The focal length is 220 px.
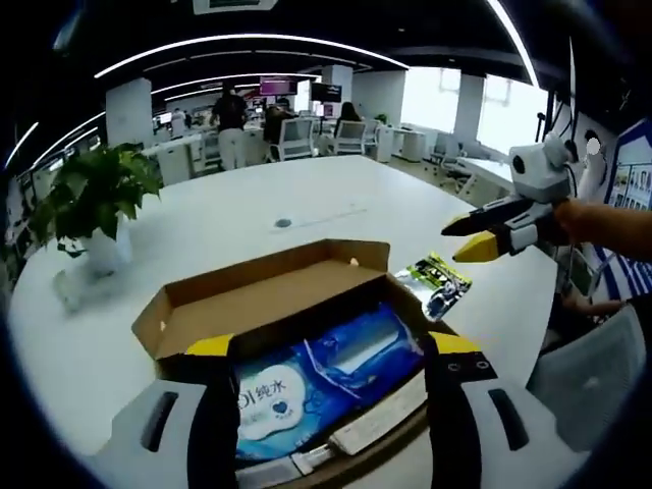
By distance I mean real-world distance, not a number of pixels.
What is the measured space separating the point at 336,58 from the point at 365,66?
3.426 feet

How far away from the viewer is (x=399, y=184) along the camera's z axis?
2.676ft

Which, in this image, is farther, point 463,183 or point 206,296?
point 463,183

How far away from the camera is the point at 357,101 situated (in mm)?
5895

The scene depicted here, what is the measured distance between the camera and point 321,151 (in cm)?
330.6

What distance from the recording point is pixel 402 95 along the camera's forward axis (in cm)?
464.9

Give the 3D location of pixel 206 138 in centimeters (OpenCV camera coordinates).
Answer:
(-170.8, -140.3, 229.2)

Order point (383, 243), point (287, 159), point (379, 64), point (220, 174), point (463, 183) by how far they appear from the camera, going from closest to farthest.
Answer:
1. point (383, 243)
2. point (220, 174)
3. point (287, 159)
4. point (463, 183)
5. point (379, 64)

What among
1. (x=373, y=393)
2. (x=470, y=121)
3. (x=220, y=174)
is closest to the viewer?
(x=373, y=393)

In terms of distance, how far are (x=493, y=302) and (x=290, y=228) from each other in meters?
0.475

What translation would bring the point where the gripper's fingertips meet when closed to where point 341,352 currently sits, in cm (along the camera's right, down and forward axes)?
(1.2, 6.7, 8.3)

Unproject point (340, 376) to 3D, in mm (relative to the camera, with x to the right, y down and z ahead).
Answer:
(8, 136, 188)

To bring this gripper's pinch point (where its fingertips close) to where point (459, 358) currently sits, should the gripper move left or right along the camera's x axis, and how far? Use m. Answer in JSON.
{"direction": "right", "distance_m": 0.060}

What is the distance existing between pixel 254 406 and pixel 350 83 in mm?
7356

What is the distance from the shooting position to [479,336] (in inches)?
10.59

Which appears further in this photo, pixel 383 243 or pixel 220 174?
pixel 220 174

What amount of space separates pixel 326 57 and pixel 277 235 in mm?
6277

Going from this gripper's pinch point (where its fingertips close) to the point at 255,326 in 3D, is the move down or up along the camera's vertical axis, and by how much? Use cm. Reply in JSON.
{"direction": "down", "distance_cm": 3.2}

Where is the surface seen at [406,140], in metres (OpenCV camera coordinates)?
(1.686, -2.333, 4.338)

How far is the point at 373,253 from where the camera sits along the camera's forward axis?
293 mm

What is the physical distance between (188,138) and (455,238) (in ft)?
11.701

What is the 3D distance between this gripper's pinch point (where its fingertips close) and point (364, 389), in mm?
118

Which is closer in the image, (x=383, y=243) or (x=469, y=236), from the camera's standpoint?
(x=383, y=243)

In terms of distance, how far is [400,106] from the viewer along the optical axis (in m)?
4.816

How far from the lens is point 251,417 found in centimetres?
15.2

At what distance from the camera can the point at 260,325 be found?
0.191 metres

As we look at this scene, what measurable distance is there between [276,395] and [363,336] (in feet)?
0.381
